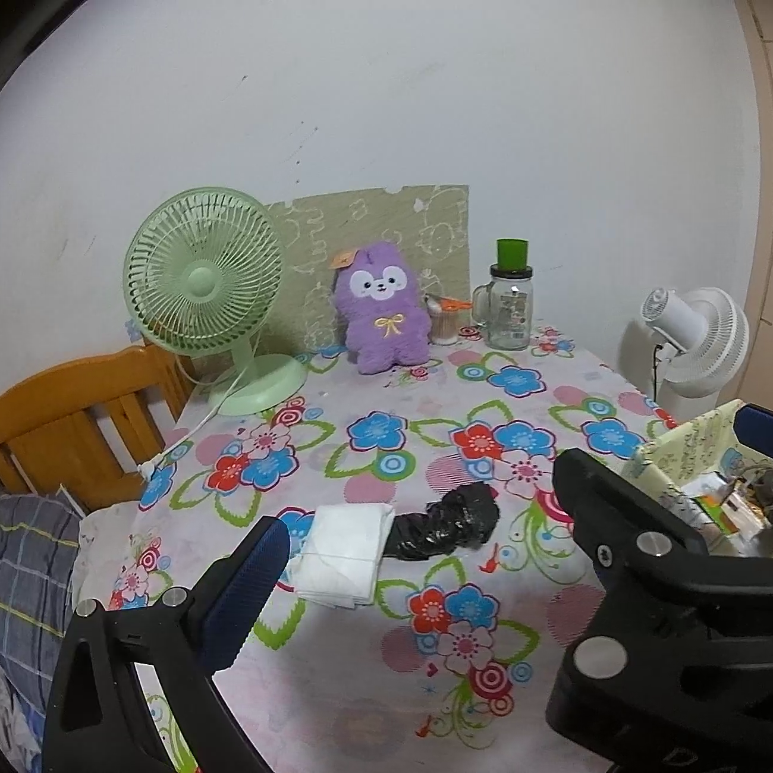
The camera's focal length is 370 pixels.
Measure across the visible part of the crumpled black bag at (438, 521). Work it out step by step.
Physical size ≈ 4.5 cm
Endpoints: (434, 502), (446, 554)
Size in the image = sqrt((446 - 434)^2 + (554 - 502)^2) = 53 px
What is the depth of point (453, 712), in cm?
18.3
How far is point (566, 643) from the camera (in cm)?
21.9
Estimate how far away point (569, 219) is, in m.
0.66
